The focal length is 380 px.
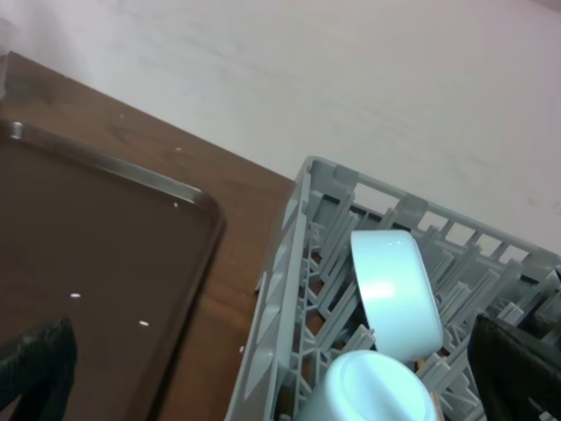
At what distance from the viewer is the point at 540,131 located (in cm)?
52.5

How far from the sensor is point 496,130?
53.7 cm

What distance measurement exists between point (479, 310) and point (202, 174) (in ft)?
1.31

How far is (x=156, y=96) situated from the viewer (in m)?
0.63

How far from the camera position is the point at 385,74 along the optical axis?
0.54 m

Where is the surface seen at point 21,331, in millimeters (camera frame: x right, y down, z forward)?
(-173, 81, 251)

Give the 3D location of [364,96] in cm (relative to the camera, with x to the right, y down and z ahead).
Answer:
(12.3, -16.8, 55.9)

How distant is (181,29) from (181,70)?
0.06 meters

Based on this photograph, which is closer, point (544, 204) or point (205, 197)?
point (205, 197)

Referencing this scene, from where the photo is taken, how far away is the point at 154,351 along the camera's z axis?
0.28 meters

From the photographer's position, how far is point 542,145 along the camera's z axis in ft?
1.74

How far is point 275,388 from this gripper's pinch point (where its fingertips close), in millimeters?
91

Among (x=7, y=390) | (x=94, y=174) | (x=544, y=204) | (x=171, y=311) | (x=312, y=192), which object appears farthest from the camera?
(x=544, y=204)

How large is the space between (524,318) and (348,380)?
0.37 metres

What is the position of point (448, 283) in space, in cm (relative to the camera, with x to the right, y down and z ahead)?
(21.7, 9.4, 49.1)

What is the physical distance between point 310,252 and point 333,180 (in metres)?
0.10

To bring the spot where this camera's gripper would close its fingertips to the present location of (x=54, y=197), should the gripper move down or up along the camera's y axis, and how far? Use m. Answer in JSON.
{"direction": "up", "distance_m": 0.048}

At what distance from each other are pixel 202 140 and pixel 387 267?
0.44 metres

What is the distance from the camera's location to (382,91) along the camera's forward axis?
0.55 m

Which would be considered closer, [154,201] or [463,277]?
[154,201]

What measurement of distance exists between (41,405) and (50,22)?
2.396ft

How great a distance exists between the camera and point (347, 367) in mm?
195

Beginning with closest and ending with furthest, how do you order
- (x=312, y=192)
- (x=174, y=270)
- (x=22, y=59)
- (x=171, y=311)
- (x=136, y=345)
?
(x=136, y=345) → (x=171, y=311) → (x=174, y=270) → (x=312, y=192) → (x=22, y=59)

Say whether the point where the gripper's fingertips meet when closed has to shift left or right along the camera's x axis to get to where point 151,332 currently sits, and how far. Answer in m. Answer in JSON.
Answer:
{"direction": "left", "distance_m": 0.098}

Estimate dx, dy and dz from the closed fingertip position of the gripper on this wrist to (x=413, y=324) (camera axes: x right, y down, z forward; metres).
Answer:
(0.094, 0.046, 0.172)

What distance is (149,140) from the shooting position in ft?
1.85

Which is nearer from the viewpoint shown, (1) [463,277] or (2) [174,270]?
(2) [174,270]
